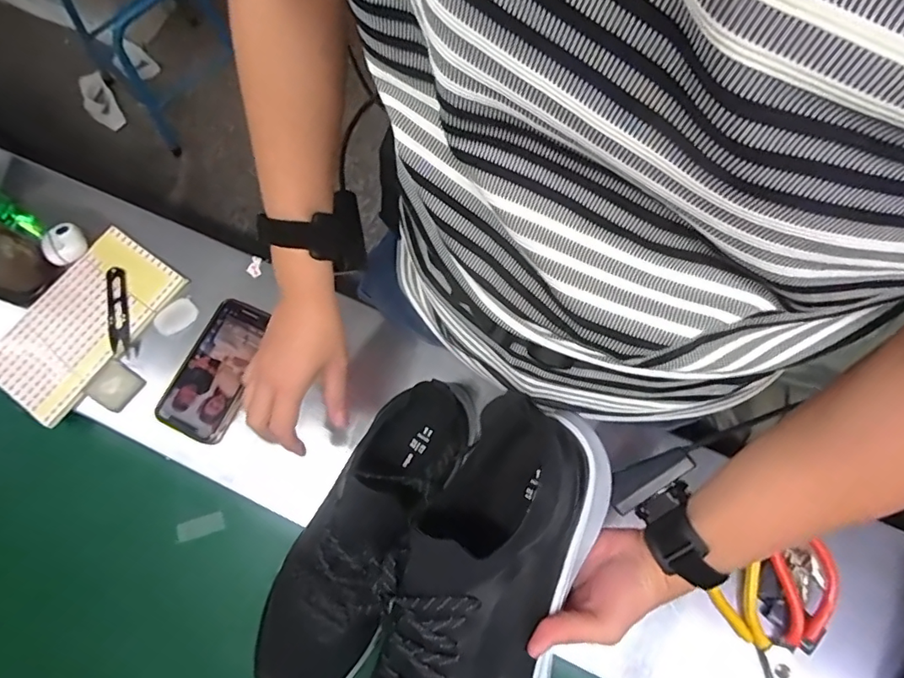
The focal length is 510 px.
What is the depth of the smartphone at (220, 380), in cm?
55.7
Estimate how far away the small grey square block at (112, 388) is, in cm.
56.4
